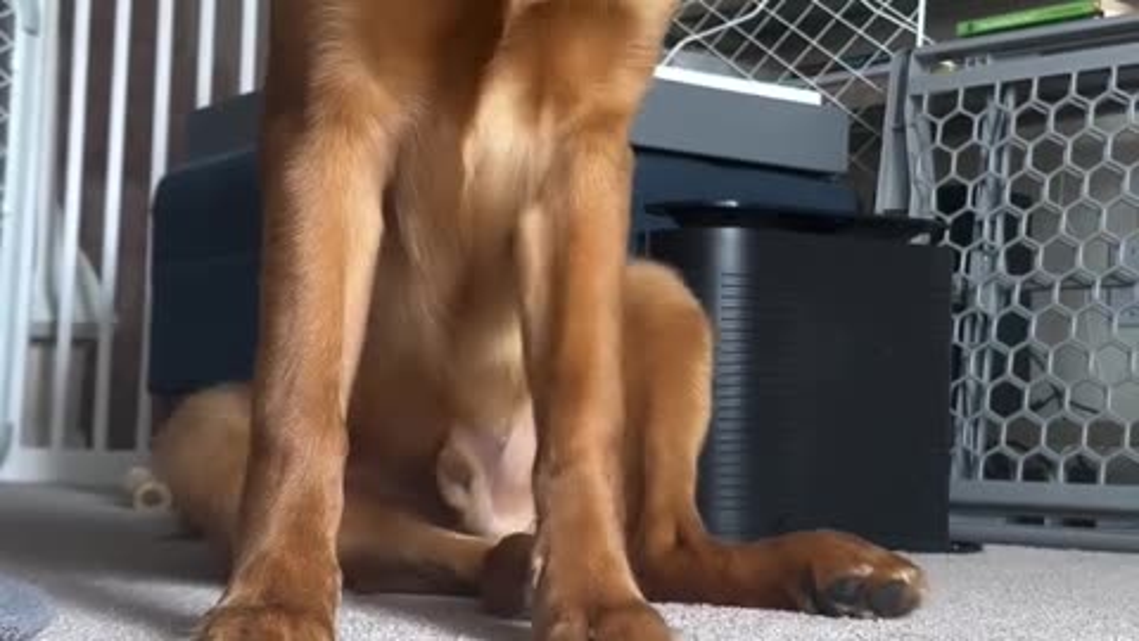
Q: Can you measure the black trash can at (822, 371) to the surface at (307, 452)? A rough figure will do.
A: 77cm
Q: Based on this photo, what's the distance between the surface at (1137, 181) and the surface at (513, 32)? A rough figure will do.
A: 114cm
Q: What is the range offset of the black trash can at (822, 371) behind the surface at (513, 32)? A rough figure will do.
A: 55cm
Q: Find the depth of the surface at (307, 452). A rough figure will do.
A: 169cm
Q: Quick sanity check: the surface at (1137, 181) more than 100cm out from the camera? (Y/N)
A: Y
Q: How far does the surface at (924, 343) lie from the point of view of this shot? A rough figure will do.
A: 245cm
